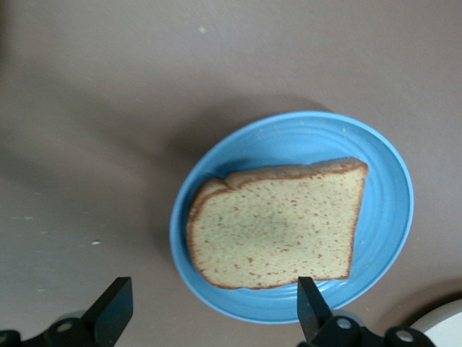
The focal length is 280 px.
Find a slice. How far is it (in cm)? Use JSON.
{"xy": [267, 227], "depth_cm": 22.1}
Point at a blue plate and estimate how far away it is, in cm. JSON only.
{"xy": [297, 137], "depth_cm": 20.9}
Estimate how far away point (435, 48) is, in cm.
20.3
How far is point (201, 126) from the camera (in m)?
0.208
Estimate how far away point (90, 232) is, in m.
0.232
